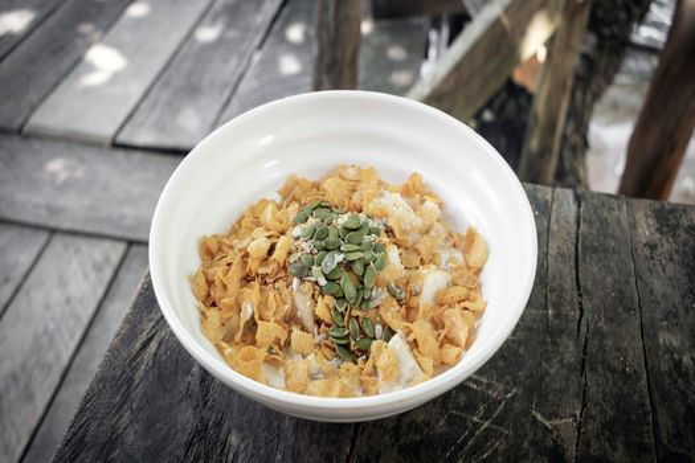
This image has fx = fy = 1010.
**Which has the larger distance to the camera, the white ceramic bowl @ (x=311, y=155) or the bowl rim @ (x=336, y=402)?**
the white ceramic bowl

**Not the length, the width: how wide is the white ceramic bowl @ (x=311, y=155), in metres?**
about 0.175m

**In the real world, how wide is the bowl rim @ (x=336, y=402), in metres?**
about 0.144m

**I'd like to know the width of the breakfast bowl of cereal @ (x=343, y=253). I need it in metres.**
about 0.167m

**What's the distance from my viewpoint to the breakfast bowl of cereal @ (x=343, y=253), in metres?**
about 0.429m

